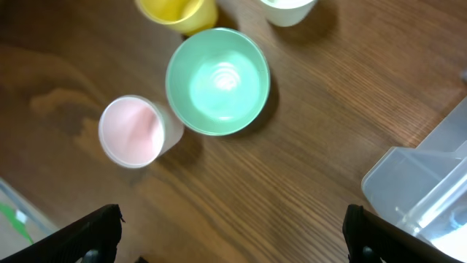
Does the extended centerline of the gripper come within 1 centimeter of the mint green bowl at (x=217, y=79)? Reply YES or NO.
NO
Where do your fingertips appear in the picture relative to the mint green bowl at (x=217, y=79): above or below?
below
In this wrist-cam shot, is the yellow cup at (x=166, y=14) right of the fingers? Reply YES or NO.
NO
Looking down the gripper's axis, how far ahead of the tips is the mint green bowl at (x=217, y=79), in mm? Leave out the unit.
242
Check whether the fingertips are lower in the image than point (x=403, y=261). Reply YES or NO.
NO
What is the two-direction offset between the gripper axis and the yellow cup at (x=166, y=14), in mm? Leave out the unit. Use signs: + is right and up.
(-82, 74)
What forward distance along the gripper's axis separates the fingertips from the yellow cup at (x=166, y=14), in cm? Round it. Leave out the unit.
25
